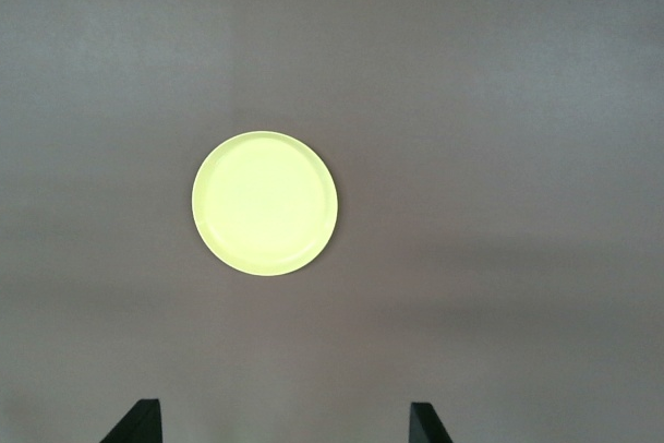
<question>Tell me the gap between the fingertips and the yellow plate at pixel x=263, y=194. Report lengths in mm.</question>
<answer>It measures 413 mm.</answer>
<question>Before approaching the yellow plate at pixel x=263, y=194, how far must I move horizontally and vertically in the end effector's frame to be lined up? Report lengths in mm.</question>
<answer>Move the gripper 56 mm to the left and 98 mm up.</answer>
